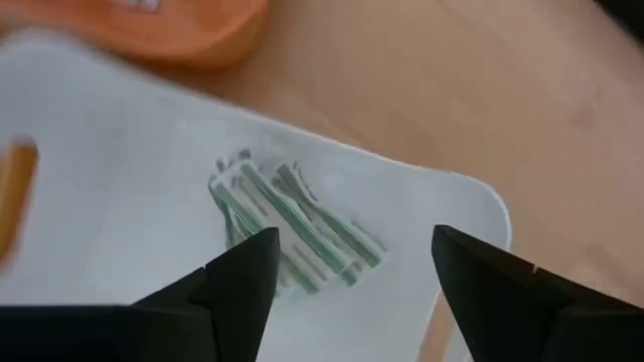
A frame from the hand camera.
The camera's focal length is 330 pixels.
Point (590, 21) is at a depth of 8.3 inches.
The estimated distance from point (574, 60) to point (355, 106) is 5.9 inches.
When point (574, 60) and point (536, 322) are compared by camera distance, the farther is point (574, 60).
The depth of point (430, 192) is 7.9 inches.
As far as I can tell, point (355, 106) is 8.0 inches from the camera.
Seen from the camera, point (189, 257) lies at a depth of 7.6 inches.
